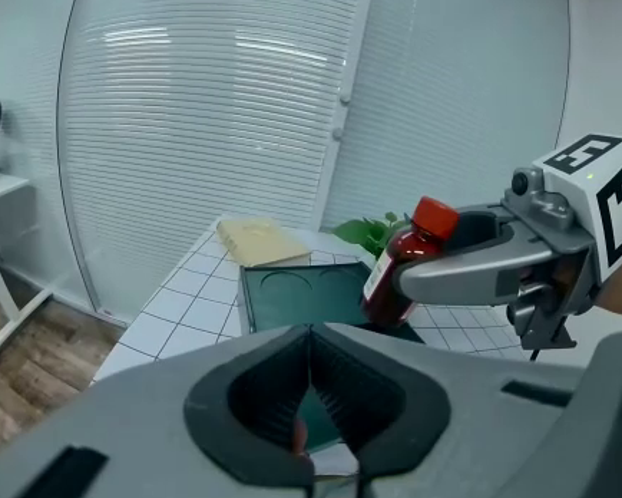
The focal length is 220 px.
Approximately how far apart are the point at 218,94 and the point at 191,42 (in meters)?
0.202

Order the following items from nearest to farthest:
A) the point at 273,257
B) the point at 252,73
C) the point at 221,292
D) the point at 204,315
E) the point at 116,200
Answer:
the point at 204,315 → the point at 221,292 → the point at 273,257 → the point at 252,73 → the point at 116,200

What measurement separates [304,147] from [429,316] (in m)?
0.580

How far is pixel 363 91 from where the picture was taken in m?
0.551

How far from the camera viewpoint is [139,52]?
16.20 inches

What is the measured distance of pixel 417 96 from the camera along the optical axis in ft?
1.840

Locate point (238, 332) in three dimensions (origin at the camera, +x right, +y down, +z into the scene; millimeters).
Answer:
(-113, 134, 327)

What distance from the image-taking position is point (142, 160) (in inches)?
23.38

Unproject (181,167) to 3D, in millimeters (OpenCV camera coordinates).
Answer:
(-438, -267, 624)

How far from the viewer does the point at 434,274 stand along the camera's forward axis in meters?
0.118

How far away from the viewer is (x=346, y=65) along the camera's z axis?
0.499m

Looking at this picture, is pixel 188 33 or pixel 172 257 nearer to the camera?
pixel 188 33

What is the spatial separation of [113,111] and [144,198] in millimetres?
341

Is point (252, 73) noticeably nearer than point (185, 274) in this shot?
No

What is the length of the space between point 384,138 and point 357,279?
1.614 feet

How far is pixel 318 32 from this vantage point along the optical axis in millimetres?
455

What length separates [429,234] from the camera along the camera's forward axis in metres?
0.138

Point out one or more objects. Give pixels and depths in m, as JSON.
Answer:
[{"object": "bottle", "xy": [389, 293], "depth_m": 0.153}, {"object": "open box", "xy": [290, 292], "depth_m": 0.338}]
